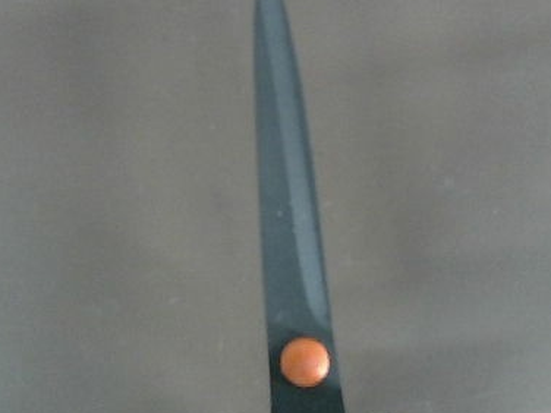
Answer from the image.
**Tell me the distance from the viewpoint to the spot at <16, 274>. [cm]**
17.1 cm

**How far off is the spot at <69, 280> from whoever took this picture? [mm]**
172 mm

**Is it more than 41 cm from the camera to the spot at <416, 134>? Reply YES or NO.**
NO

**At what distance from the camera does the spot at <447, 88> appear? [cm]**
17.6 cm

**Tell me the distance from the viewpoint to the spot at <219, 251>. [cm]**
17.4 cm

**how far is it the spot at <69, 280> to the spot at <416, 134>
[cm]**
9.6 cm

